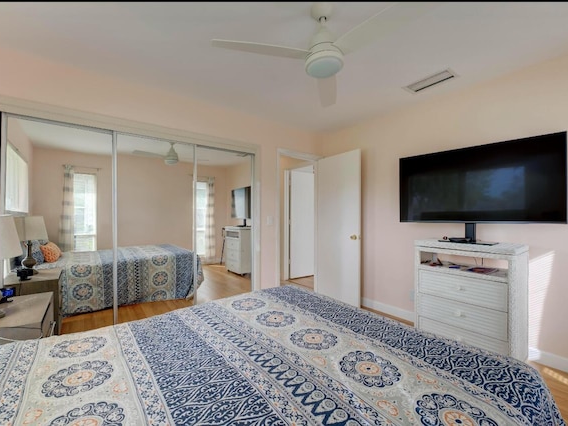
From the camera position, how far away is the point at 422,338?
4.24 ft

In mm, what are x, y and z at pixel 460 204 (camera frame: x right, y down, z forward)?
(1489, -72, 2398)

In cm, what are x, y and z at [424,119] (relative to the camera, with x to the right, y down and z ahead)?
(141, -94, 283)

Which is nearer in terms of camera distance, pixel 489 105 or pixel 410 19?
pixel 410 19

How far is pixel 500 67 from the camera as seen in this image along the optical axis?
7.11ft

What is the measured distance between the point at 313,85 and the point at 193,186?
1.51 meters

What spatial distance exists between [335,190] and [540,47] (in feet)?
6.83

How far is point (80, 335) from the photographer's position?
128 cm

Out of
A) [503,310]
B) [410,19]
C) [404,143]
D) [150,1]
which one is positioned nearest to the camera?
[150,1]

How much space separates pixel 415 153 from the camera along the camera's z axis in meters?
2.90

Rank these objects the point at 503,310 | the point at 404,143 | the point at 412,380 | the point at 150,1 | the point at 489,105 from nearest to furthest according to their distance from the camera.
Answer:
the point at 150,1 → the point at 412,380 → the point at 503,310 → the point at 489,105 → the point at 404,143

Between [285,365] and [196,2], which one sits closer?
[196,2]

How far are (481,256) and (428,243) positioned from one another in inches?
14.6

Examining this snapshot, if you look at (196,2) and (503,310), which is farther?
(503,310)

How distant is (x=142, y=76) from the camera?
221 cm

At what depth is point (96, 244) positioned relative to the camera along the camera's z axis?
2.28 metres

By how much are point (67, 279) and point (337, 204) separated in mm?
2845

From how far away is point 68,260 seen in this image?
219 cm

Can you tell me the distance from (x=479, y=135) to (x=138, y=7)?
2894 millimetres

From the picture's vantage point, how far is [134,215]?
2478 mm

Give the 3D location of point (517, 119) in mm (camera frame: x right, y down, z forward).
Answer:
(1845, -742, 2263)

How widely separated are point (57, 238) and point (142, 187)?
771 mm

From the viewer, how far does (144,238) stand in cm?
254
